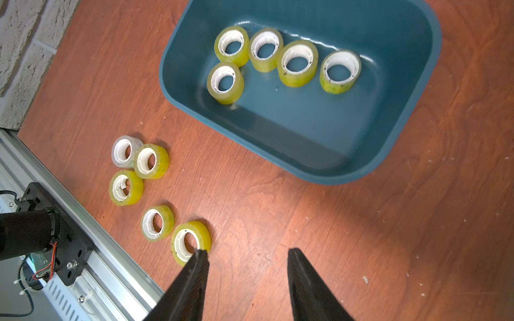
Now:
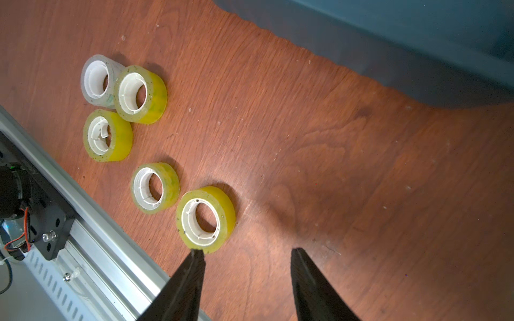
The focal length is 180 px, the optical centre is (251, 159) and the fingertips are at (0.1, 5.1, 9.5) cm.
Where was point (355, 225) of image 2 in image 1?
[281, 243]
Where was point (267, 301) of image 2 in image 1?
[231, 301]
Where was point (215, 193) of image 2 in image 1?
[197, 225]
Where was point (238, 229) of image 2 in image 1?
[212, 250]
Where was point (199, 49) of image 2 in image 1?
[190, 133]
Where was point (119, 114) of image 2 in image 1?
[136, 173]
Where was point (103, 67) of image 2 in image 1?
[128, 143]
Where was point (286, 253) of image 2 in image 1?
[242, 265]
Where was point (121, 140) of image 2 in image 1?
[136, 190]
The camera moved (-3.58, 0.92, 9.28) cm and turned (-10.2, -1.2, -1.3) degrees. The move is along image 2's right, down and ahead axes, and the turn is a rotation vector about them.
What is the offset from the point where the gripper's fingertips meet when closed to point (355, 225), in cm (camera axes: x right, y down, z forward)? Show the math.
Same point in image 1: (281, 243)
Lens distortion: small
Corrected for the turn = (281, 243) rotated by (10.2, 1.2, 1.3) degrees = (281, 207)
Disparity in x = 281 − 355 = -74 px
Pixels from centre = 281 − 251 = 30 px
Depth = (focal length × move right − pixels from centre × move ahead) / disparity = (180 × (-3.58) − 30 × 9.28) / (-74) = (-644.4 − 278.4) / (-74) = -922.8 / (-74) = 12.5 cm
Right of the camera ≈ 7.3 cm
Down from the camera ≈ 4.3 cm
Offset = (right, down, depth) − fingertips = (7.3, 4.3, 12.5) − (0.1, 5.1, 9.5) = (7.2, -0.8, 3.0) cm
Between the fingers? no
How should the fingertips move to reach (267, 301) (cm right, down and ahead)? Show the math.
Same point in image 1: (231, 301)
Lens distortion: small
Corrected for the turn = (231, 301) rotated by (10.2, 1.2, 1.3) degrees = (234, 254)
Disparity in y = 254 − 301 = -47 px
Pixels from centre = 254 − 159 = 95 px
Depth = (focal length × move down − pixels from centre × move ahead) / disparity = (180 × 0.92 − 95 × 9.28) / (-47) = (165.6 − 881.6) / (-47) = -716 / (-47) = 15.2 cm
Right of the camera ≈ 1.4 cm
Down from the camera ≈ 11.2 cm
Offset = (right, down, depth) − fingertips = (1.4, 11.2, 15.2) − (0.1, 5.1, 9.5) = (1.3, 6.1, 5.7) cm
Between the fingers? no
